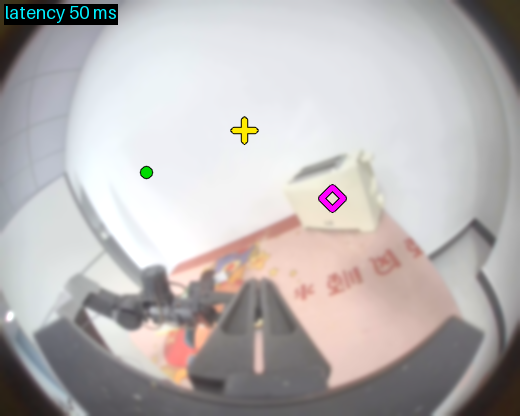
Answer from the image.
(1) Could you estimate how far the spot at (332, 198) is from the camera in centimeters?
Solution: 29.3cm
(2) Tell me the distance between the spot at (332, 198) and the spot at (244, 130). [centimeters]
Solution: 37.2cm
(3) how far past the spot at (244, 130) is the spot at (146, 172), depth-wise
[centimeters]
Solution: 17.6cm
